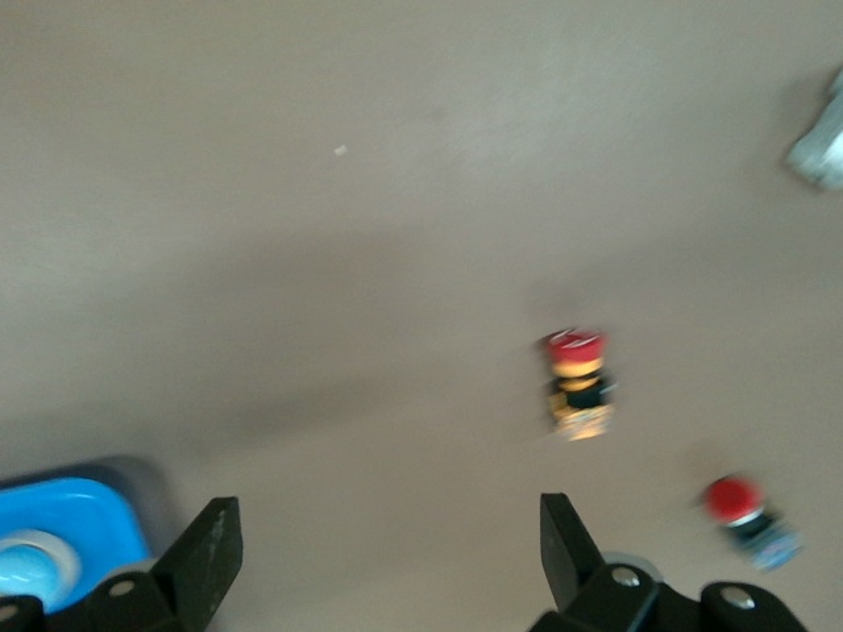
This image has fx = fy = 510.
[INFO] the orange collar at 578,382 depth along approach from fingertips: 20.8 cm
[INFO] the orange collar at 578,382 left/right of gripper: right
